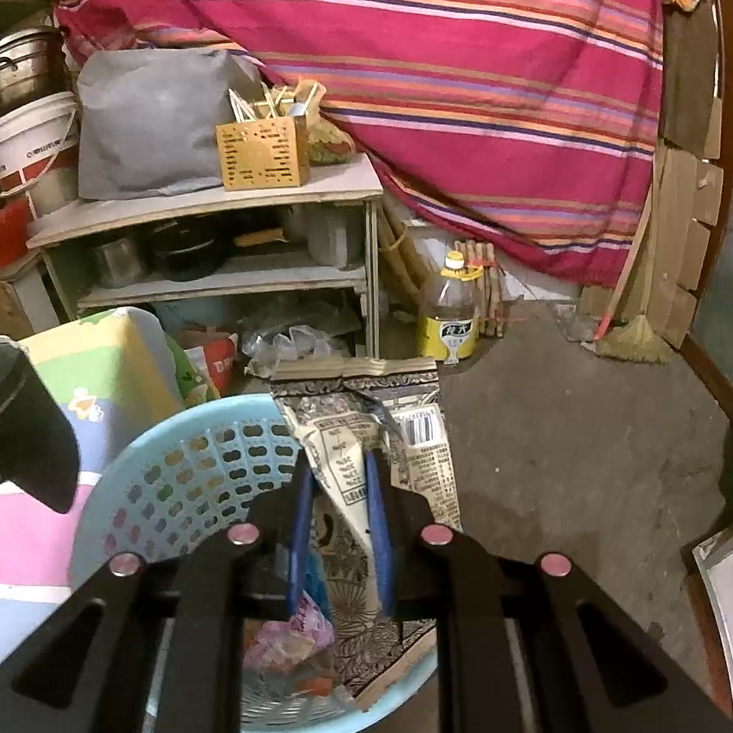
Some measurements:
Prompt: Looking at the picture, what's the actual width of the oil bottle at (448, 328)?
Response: That'd be about 6 inches.

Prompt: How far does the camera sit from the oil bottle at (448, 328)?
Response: Its depth is about 38 inches.

